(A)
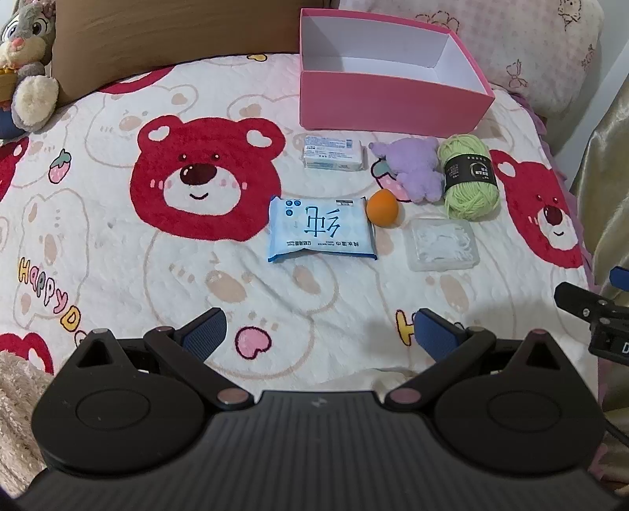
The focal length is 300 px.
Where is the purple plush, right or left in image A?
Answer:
right
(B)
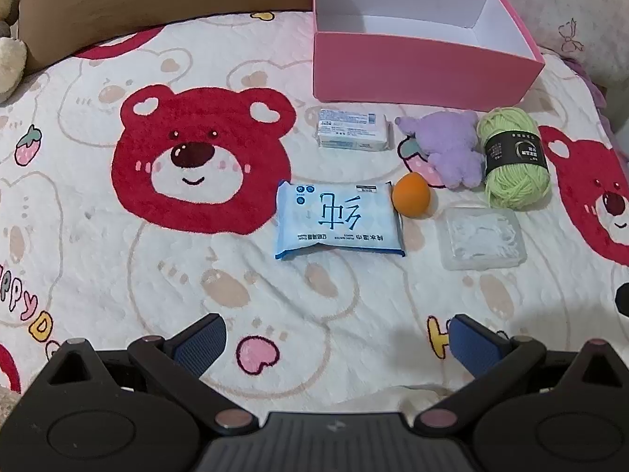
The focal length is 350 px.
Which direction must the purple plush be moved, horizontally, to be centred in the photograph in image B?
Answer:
left
